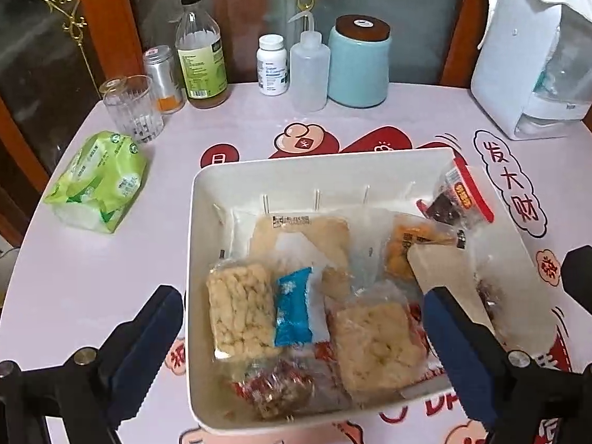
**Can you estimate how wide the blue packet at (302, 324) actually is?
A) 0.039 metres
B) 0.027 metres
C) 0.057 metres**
A

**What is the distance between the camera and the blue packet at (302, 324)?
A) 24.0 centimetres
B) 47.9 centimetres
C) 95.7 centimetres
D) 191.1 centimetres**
A

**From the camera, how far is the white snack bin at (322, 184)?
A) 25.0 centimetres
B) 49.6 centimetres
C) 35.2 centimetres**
C

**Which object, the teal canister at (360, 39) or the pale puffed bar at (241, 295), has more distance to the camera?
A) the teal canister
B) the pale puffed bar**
A

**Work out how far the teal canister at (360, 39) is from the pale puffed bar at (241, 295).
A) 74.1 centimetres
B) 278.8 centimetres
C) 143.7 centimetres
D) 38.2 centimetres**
D

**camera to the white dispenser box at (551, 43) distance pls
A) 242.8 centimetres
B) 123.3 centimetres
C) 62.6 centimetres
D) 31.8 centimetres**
D

